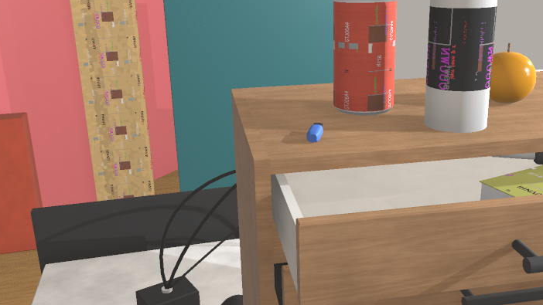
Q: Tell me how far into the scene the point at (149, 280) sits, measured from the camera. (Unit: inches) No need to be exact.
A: 44 inches
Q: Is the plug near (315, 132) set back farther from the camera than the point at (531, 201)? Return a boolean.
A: true
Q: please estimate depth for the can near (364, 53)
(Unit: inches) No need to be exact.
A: 22 inches
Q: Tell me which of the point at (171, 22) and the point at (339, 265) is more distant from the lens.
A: the point at (171, 22)
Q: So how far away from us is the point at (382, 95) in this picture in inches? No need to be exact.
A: 23 inches
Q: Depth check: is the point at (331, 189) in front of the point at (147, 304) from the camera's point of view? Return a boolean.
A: true
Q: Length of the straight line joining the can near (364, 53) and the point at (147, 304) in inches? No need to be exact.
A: 23 inches
